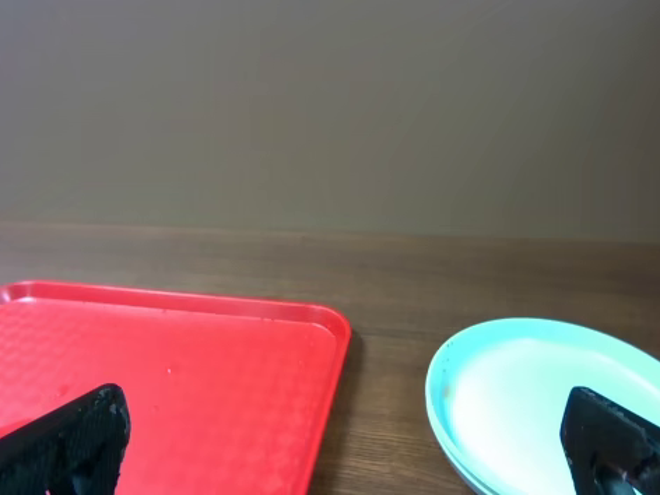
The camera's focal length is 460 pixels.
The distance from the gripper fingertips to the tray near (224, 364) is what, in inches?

~12.7 inches

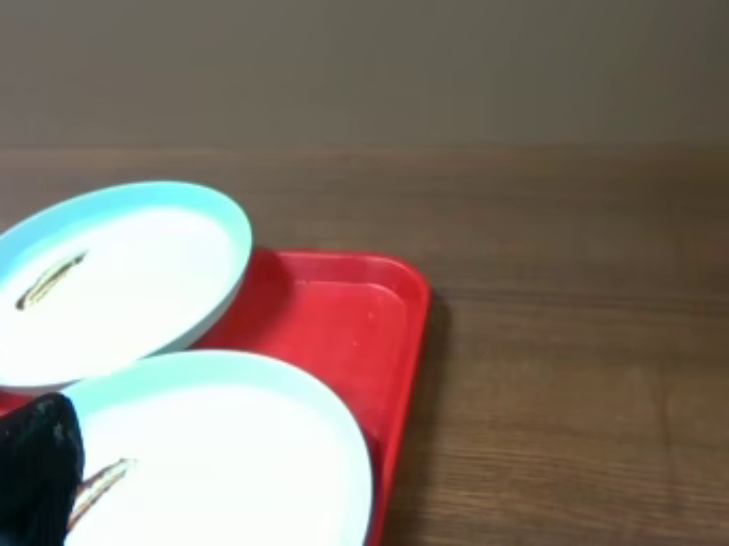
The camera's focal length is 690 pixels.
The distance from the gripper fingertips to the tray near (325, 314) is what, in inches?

~12.9 inches

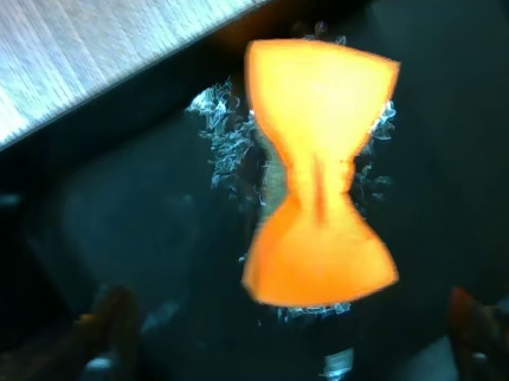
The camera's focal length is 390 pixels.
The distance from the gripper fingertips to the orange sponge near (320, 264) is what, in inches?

~1.5 inches

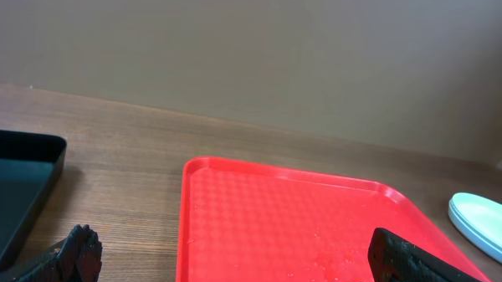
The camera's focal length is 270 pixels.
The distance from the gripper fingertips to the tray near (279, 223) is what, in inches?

~10.8 inches

